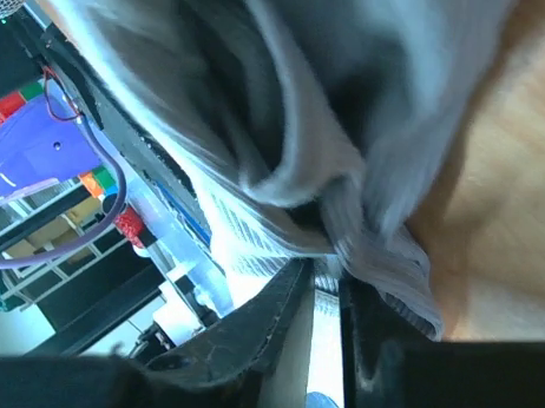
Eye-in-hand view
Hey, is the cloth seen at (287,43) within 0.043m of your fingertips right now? nope
